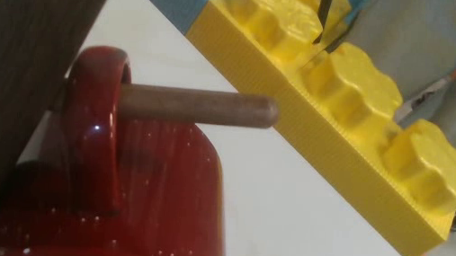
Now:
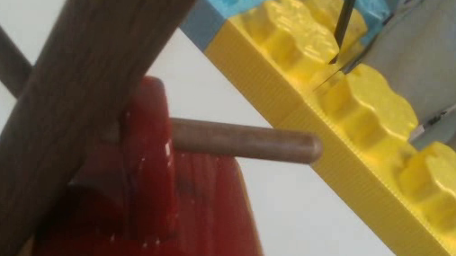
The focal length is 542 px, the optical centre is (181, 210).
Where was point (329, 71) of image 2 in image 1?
[313, 51]
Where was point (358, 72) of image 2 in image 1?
[342, 51]
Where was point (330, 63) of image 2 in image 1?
[314, 42]
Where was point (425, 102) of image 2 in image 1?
[409, 79]
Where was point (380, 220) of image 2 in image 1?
[366, 199]
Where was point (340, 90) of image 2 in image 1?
[324, 69]
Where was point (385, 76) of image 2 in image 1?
[369, 55]
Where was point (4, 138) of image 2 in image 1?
out of view
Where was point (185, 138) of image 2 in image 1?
[137, 104]
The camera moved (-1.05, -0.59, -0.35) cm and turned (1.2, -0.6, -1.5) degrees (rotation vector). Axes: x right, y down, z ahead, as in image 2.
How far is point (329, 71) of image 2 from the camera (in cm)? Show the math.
Match in image 1: (313, 51)
Lens distortion: small
With the camera's turn undone = (313, 51) rotated by (-1.2, 0.6, 1.5) degrees = (322, 66)
Disparity in x = 322 − 329 = -7 px, too small to triangulate
Depth by eye ≈ 76.9 cm
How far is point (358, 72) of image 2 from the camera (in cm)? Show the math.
Match in image 1: (342, 51)
Lens distortion: small
With the camera's turn undone = (342, 51) rotated by (-1.2, 0.6, 1.5) degrees = (351, 67)
Disparity in x = 351 − 358 = -7 px, too small to triangulate
Depth by eye ≈ 73.0 cm
